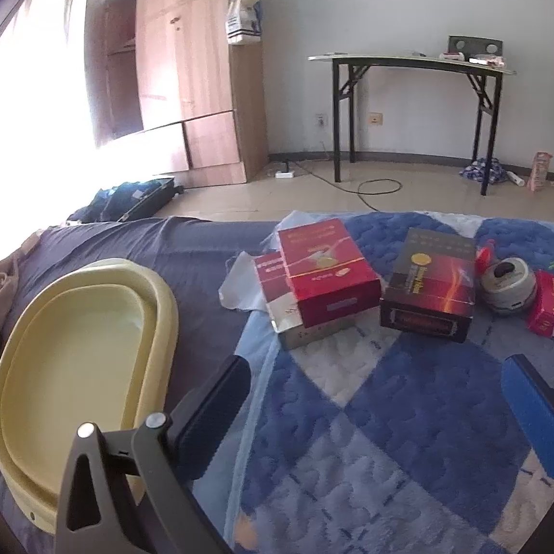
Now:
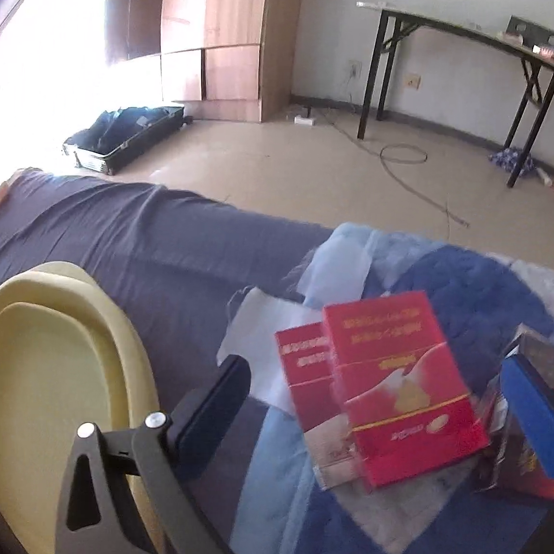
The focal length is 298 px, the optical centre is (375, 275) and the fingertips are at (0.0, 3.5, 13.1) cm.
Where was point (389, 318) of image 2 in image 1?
[315, 231]
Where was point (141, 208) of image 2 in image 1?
[161, 229]
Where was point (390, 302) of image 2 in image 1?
[316, 225]
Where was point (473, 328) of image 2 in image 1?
[393, 251]
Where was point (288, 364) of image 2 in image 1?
[260, 272]
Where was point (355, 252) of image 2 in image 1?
[304, 218]
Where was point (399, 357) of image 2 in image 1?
[319, 246]
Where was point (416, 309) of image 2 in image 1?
[332, 225]
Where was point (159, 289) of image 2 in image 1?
[178, 268]
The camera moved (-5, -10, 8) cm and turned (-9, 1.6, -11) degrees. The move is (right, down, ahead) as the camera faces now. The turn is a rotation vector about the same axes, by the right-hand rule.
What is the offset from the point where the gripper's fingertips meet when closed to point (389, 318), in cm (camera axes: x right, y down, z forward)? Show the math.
Same point in image 1: (315, 231)
Lens distortion: small
Corrected for the turn = (315, 231) rotated by (9, -1.6, 11) degrees = (318, 169)
Parallax in y = 169 - 318 = -149 px
Pixels from centre = 169 - 275 = -106 px
Depth = (focal length * move down - pixels from centre * move ahead) / parallax = (298 * (-10) - (-106) * 8) / (-149) = (-2980 - (-848)) / (-149) = -2132 / (-149) = 14.3 cm
Right of the camera = (x - centre x) * depth / focal length = (389 - 375) * 14.3 / 298 = 0.7 cm
Down from the camera = (y - centre y) * depth / focal length = (318 - 275) * 14.3 / 298 = 2.1 cm
Offset = (right, down, depth) - fingertips = (0.7, 2.1, 14.3) - (0.0, 3.5, 13.1) = (0.7, -1.4, 1.2) cm
Would the fingertips close on that exact spot? no
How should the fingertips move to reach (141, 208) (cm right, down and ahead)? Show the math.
Same point in image 1: (161, 229)
Lens distortion: too large to triangulate
Depth: about 21.1 cm
Right of the camera: about -22.0 cm
Down from the camera: about -6.3 cm
Offset = (right, down, depth) - fingertips = (-22.0, -6.3, 21.1) - (0.0, 3.5, 13.1) = (-22.0, -9.8, 8.0) cm
Would the fingertips close on that exact spot? no
